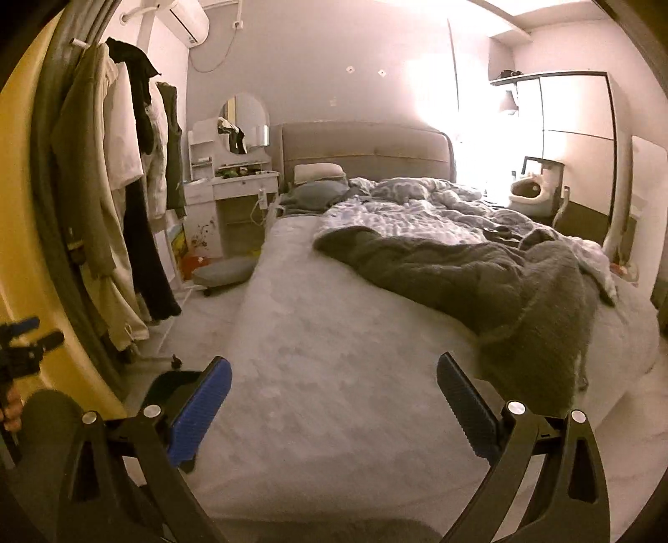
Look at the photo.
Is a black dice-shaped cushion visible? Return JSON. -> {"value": false}
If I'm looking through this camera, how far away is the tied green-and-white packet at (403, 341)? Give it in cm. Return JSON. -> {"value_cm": null}
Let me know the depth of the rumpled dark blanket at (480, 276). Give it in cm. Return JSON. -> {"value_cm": 40}
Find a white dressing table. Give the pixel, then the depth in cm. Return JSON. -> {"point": [234, 184], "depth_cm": 164}
